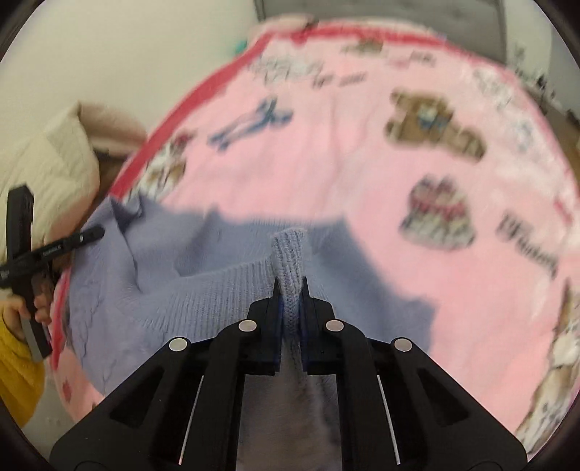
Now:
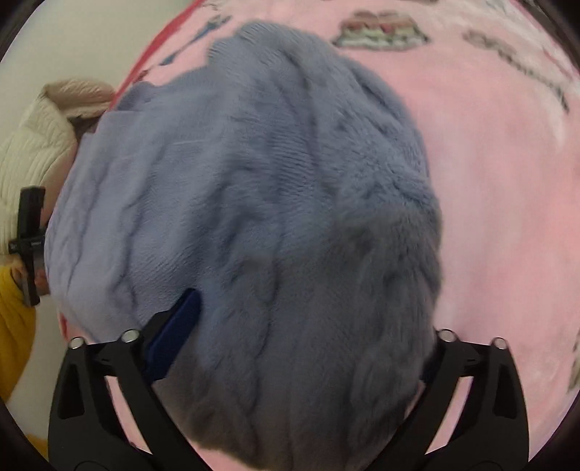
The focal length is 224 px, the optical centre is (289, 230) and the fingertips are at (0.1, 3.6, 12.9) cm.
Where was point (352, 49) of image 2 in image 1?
[413, 245]
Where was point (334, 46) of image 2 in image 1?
[399, 238]
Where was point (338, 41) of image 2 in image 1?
[404, 228]
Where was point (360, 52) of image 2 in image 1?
[419, 249]
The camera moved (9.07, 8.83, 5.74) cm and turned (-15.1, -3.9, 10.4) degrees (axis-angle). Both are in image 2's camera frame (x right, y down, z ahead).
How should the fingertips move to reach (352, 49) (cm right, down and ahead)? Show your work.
Same point in image 1: (413, 245)
Lens distortion: too large to triangulate
Depth ≈ 14.2 cm
Right of the camera ≈ 5.5 cm
Down from the camera ≈ -15.8 cm
From the fingertips = (right, down, depth) - fingertips = (5.5, -15.8, 14.2) - (0.1, 3.6, 12.9) = (5.4, -19.4, 1.3) cm
Would the fingertips close on that exact spot? no
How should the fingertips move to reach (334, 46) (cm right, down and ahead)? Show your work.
Same point in image 1: (399, 238)
Lens distortion: too large to triangulate
Depth ≈ 15.0 cm
Right of the camera ≈ 4.1 cm
Down from the camera ≈ -16.9 cm
From the fingertips = (right, down, depth) - fingertips = (4.1, -16.9, 15.0) - (0.1, 3.6, 12.9) = (4.0, -20.5, 2.1) cm
Would the fingertips close on that exact spot? no
